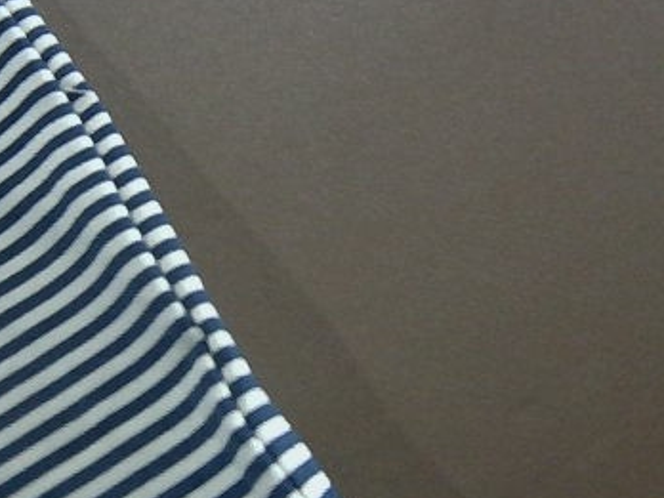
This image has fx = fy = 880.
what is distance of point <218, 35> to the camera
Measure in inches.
approximately 7.7 inches
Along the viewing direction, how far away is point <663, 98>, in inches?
approximately 7.1 inches
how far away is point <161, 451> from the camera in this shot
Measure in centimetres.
approximately 17.7 centimetres
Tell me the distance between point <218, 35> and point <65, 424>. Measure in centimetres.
approximately 9.0 centimetres
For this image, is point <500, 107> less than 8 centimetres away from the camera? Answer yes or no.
no
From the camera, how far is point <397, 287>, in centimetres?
approximately 18.0 centimetres
